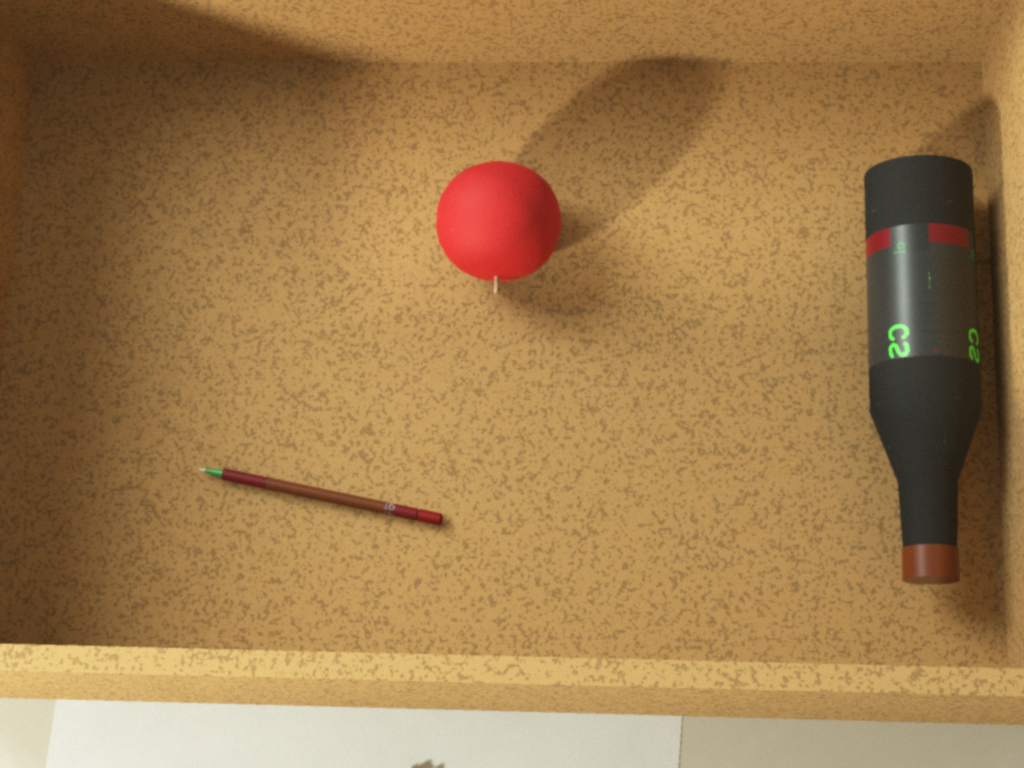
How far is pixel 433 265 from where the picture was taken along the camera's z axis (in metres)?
1.011

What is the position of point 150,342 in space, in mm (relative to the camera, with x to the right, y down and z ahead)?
(-213, -24, 1010)

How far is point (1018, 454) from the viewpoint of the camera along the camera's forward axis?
0.911 meters

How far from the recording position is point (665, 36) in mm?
1002

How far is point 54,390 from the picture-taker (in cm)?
100.6

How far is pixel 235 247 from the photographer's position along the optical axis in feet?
3.353

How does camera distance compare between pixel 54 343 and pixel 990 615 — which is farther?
pixel 54 343

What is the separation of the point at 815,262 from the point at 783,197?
4.4 centimetres

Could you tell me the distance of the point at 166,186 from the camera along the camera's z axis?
103.5 centimetres

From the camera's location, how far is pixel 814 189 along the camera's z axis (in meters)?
1.007

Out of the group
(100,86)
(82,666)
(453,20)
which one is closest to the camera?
(82,666)

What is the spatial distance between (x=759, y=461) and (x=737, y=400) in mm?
37

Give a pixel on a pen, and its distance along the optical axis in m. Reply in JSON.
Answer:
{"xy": [327, 495], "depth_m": 0.971}

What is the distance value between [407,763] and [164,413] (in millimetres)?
246

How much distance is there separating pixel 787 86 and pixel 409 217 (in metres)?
0.239

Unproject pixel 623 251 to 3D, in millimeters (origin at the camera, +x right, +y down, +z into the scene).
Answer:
(65, -78, 1005)

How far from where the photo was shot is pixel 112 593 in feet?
3.189

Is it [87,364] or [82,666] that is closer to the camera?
[82,666]
